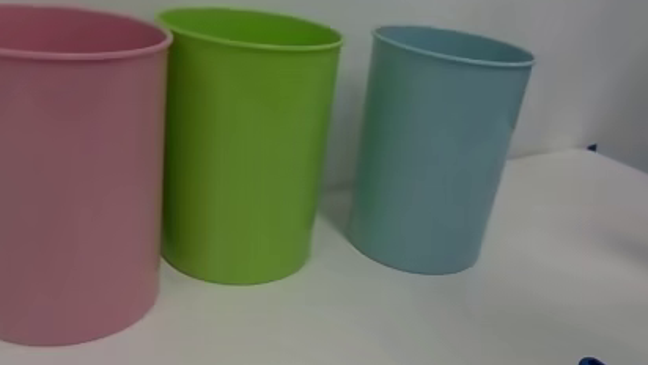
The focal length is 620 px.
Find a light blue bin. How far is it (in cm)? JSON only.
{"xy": [436, 148], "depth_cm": 54.5}
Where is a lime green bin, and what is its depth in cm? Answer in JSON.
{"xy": [246, 142], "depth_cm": 47.4}
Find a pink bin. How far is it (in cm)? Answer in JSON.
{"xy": [57, 173], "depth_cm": 37.9}
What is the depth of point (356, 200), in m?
0.631
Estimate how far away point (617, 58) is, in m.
1.012
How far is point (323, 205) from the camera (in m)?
0.725
